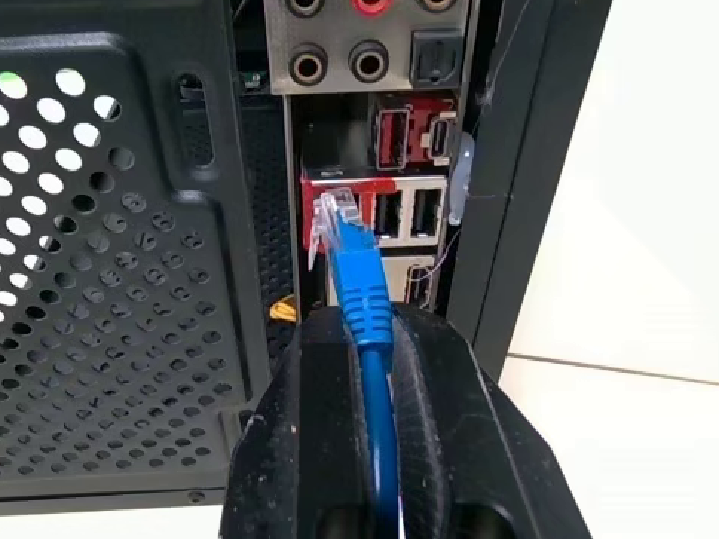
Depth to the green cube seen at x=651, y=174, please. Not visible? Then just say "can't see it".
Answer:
can't see it
At which pixel can you see a port, and how far away, in centimetres? Not visible? Then just say "can't see it".
Answer:
x=317, y=196, 13.0 centimeters
